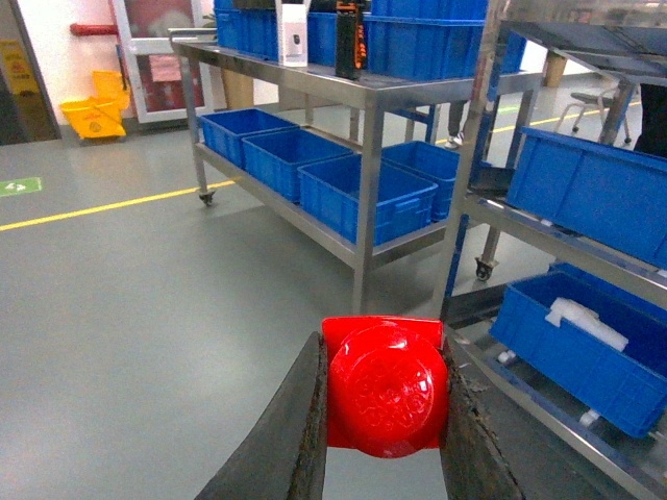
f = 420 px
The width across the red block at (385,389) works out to 24 mm.
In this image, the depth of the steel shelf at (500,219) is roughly 964 mm.
